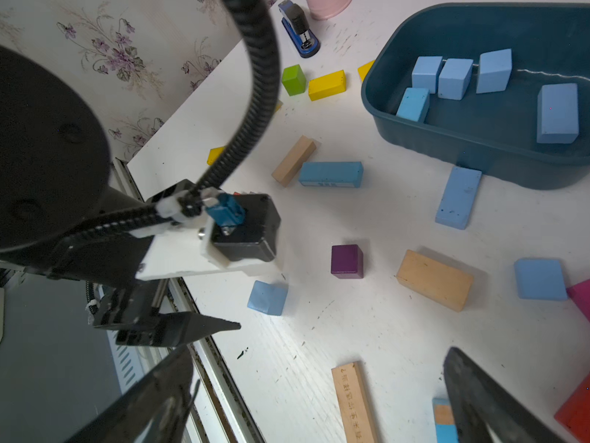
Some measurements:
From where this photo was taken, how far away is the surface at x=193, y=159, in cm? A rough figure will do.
50 cm.
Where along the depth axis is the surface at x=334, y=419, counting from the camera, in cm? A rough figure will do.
24 cm.
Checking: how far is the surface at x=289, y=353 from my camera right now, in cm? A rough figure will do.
28 cm.
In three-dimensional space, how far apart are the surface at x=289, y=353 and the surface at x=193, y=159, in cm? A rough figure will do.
38 cm.
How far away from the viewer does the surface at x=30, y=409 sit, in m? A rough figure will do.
0.43 m.
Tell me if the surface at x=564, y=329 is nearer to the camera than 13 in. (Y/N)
Y.
